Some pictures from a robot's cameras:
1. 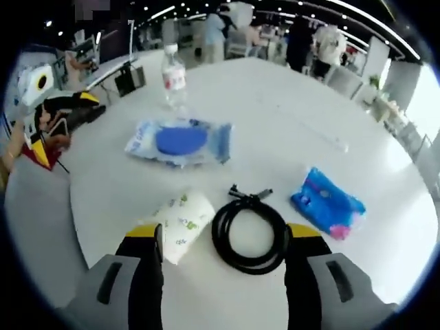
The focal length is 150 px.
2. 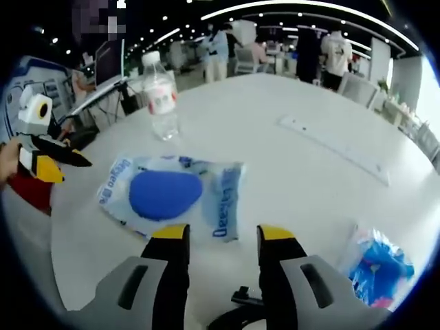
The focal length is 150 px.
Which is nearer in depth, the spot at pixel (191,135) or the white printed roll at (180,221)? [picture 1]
The white printed roll at (180,221), I think.

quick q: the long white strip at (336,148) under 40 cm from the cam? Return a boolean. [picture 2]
True

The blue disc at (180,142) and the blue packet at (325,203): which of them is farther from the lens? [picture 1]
That's the blue disc.

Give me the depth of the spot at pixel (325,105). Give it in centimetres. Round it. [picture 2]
The camera is 39 cm from the spot at pixel (325,105).

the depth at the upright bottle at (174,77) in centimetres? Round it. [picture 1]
About 29 cm from the camera.

